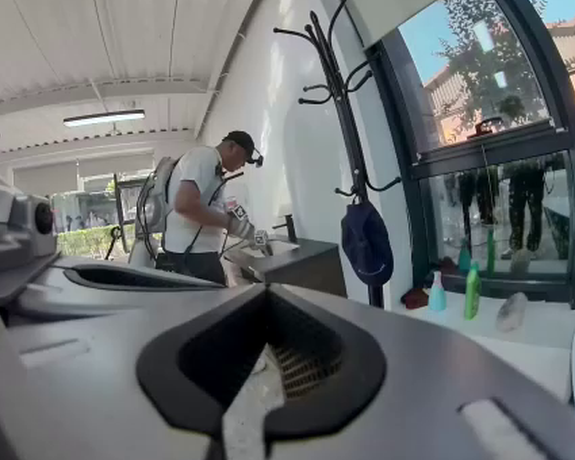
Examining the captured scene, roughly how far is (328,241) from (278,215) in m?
0.553

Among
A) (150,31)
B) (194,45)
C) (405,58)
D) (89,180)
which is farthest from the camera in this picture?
(89,180)

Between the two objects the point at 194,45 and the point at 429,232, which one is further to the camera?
the point at 194,45

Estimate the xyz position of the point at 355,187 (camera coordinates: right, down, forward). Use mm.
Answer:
(208, -125, 603)

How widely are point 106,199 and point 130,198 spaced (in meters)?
0.489

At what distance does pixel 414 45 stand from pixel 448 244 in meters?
1.031

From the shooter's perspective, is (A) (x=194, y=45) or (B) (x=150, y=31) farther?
(A) (x=194, y=45)

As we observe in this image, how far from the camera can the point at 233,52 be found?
1.646 metres

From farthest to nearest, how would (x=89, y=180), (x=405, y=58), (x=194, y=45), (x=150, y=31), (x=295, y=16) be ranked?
(x=89, y=180), (x=194, y=45), (x=150, y=31), (x=295, y=16), (x=405, y=58)

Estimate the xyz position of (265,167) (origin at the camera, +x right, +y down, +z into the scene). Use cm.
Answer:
(-17.4, -51.0, 159.7)

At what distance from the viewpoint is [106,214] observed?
304.6 cm

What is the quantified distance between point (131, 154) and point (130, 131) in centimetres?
46.7

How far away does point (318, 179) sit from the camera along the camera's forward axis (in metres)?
1.116

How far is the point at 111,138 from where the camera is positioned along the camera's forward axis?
2.703m

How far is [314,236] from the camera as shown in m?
1.264

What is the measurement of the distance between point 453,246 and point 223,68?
9.023ft

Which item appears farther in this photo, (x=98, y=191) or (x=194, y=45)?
(x=98, y=191)

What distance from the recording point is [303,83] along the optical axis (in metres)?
0.993

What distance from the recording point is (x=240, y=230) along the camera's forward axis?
974 millimetres

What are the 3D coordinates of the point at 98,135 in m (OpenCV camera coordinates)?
(-3.486, -1.569, 2.561)

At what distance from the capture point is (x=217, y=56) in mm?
1641

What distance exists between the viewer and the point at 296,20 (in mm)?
851

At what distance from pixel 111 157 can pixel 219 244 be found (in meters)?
3.785
